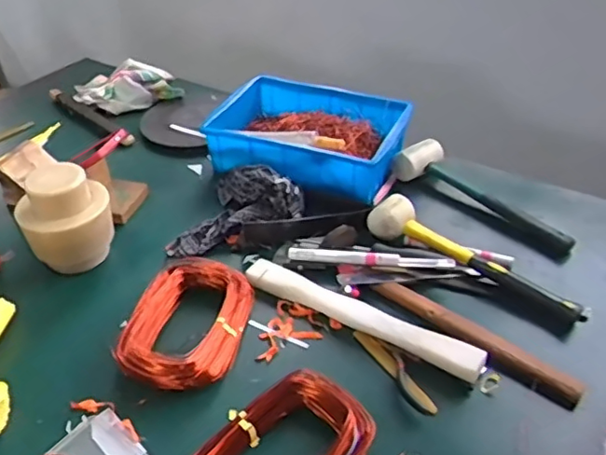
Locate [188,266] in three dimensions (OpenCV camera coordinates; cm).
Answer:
(-14.2, 4.8, 73.1)

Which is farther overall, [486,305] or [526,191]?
[526,191]

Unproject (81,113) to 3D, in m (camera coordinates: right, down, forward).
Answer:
(-0.423, -0.218, 1.122)

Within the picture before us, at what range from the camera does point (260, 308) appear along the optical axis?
725 mm

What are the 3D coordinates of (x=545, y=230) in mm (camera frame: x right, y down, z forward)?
(339, 5, 828)

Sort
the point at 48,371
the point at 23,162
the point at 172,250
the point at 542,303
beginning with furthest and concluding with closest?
1. the point at 23,162
2. the point at 172,250
3. the point at 542,303
4. the point at 48,371

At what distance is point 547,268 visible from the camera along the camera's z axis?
78.8 cm

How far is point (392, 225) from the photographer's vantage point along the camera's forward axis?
2.648ft

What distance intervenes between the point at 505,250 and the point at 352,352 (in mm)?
310

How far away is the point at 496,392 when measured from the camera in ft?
2.088

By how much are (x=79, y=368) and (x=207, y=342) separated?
0.492 feet

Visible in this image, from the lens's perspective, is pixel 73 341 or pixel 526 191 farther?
pixel 526 191

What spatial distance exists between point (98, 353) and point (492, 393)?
44.3cm

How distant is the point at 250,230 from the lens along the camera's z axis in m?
0.814

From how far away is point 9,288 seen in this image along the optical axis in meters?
0.775

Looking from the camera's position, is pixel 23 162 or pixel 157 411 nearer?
pixel 157 411

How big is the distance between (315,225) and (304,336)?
182 mm

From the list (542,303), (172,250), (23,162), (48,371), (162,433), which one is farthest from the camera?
(23,162)

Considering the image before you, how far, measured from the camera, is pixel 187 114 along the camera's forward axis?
1116mm

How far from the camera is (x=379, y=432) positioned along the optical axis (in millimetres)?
586

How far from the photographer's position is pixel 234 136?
0.916m

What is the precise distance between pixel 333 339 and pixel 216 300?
15.0 centimetres

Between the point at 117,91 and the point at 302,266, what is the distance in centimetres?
59.5
